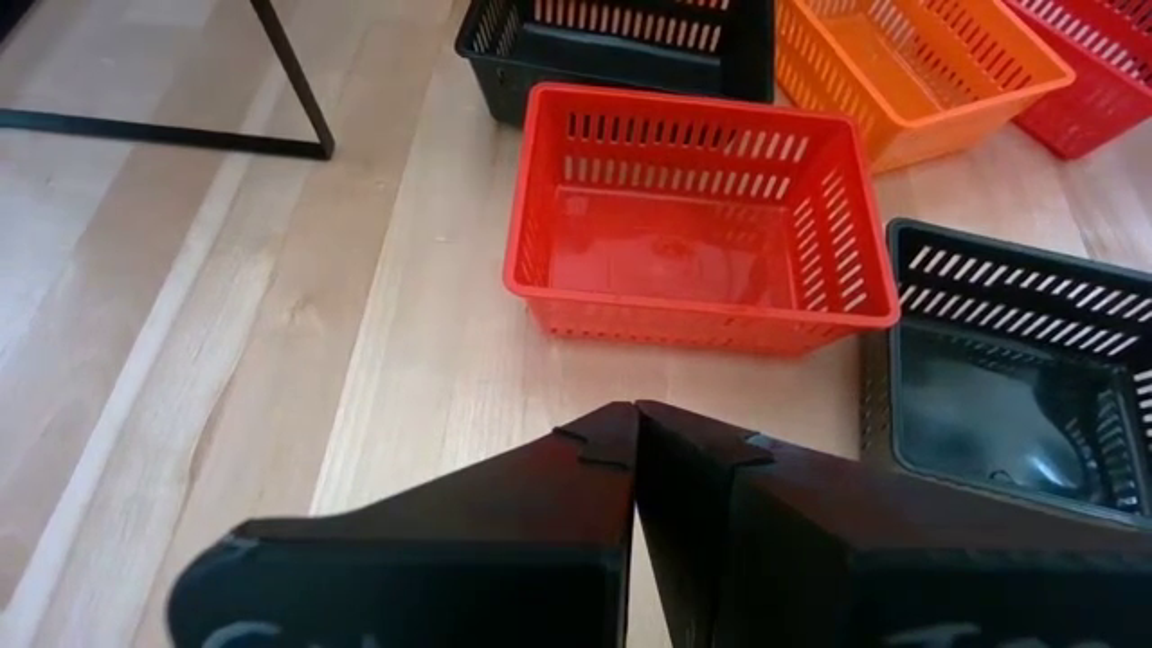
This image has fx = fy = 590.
[request] Is the width of the red basket located at (693, 227) above 90mm?
1. No
2. Yes
[reply] 2.
